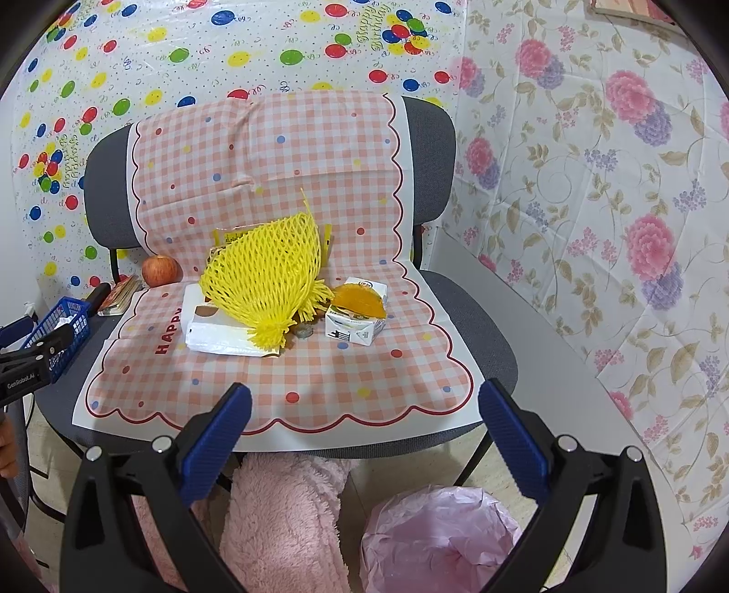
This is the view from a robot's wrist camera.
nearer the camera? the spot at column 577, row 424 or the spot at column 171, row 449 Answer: the spot at column 171, row 449
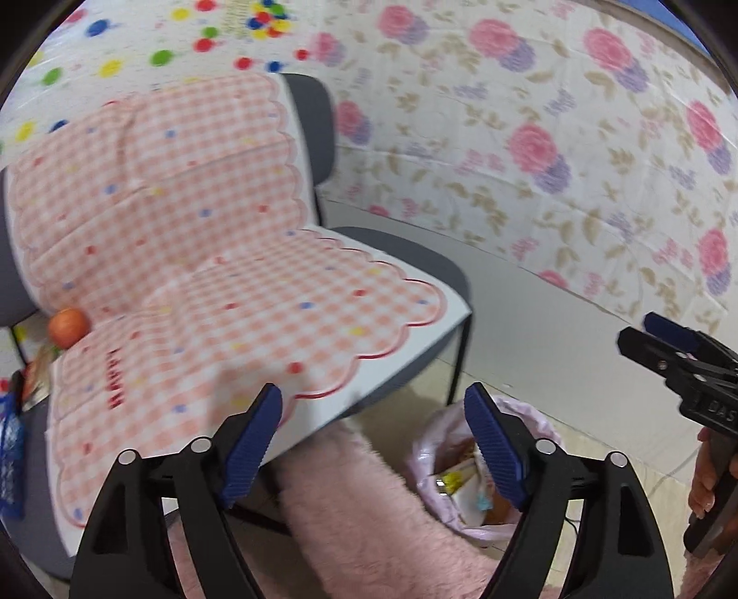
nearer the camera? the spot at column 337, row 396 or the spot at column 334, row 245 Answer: the spot at column 337, row 396
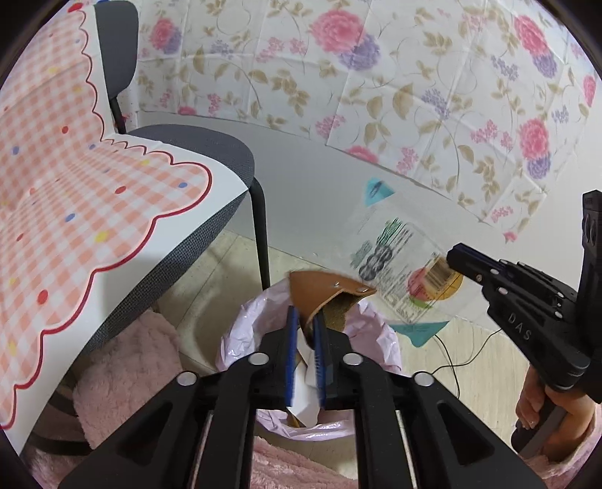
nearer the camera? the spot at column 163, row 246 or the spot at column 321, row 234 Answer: the spot at column 163, row 246
